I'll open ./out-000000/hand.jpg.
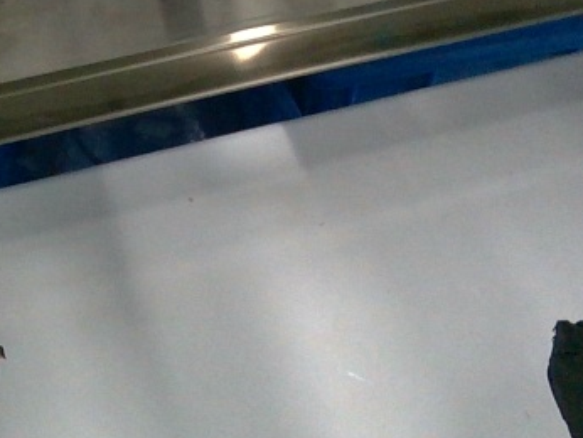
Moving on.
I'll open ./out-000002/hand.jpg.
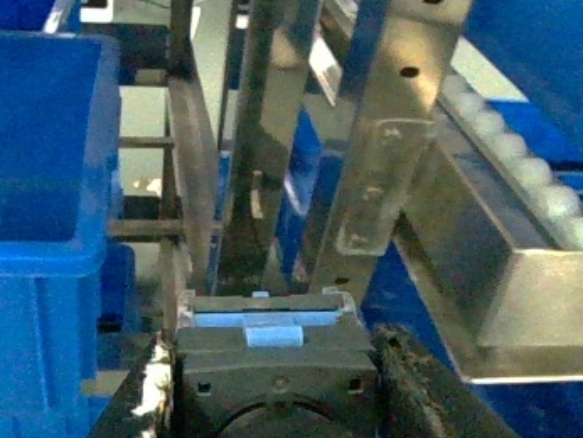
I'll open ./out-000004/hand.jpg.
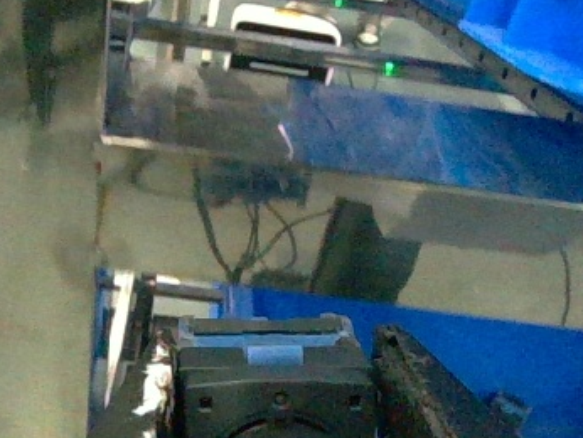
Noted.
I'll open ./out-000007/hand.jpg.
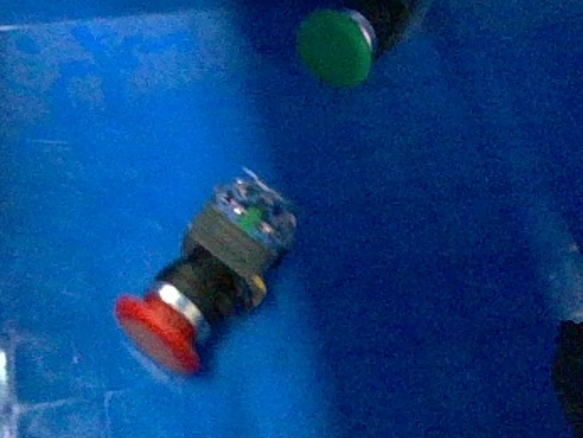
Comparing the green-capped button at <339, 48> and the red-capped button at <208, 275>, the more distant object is the green-capped button.
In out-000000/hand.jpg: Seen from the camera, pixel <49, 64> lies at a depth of 24.5 centimeters.
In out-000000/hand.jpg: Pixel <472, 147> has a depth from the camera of 38.4 centimeters.
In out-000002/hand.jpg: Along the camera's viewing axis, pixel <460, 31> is 39.9 centimeters out.
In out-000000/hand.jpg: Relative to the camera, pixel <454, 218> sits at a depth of 35.8 centimeters.
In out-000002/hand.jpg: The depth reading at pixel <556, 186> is 45.8 centimeters.
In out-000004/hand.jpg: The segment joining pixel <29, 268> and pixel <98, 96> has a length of 5.0 centimeters.
